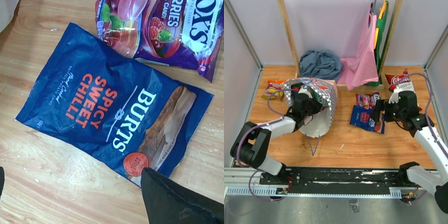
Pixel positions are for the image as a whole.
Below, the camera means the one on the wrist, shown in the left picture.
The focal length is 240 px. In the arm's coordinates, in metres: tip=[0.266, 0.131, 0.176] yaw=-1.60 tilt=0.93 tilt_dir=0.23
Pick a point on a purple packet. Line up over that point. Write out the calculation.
Purple packet: pixel (179, 30)
Going straight down, the gripper lands at: (115, 160)
Offset right in the image ≈ 0.073 m
Offset up in the image ≈ 0.138 m
Image right, in the arm's axes = (cos(yaw), sin(yaw)) = (cos(-1.60), sin(-1.60)) = (-0.029, -1.000)
Image up, in the arm's axes = (-sin(yaw), cos(yaw)) = (1.000, -0.029)
Move = offset right * image right + offset up * image up = 0.073 * (-0.029, -1.000) + 0.138 * (1.000, -0.029) = (0.136, -0.077) m
Target = tip + move = (0.266, 0.131) + (0.136, -0.077) = (0.402, 0.054) m
Length of the move = sqrt(0.136^2 + (-0.077)^2) = 0.156 m
Lined up to begin with (within 0.02 m)? 0.156 >= 0.02, so no
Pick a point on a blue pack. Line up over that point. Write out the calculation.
Blue pack: pixel (113, 129)
Going straight down, the gripper lands at: (115, 160)
Offset right in the image ≈ 0.000 m
Offset up in the image ≈ 0.038 m
Image right, in the arm's axes = (cos(yaw), sin(yaw)) = (cos(-1.60), sin(-1.60)) = (-0.029, -1.000)
Image up, in the arm's axes = (-sin(yaw), cos(yaw)) = (1.000, -0.029)
Move = offset right * image right + offset up * image up = 0.000 * (-0.029, -1.000) + 0.038 * (1.000, -0.029) = (0.038, -0.001) m
Target = tip + move = (0.266, 0.131) + (0.038, -0.001) = (0.304, 0.130) m
Length of the move = sqrt(0.038^2 + (-0.001)^2) = 0.038 m
Lined up to begin with (within 0.02 m)? 0.038 >= 0.02, so no
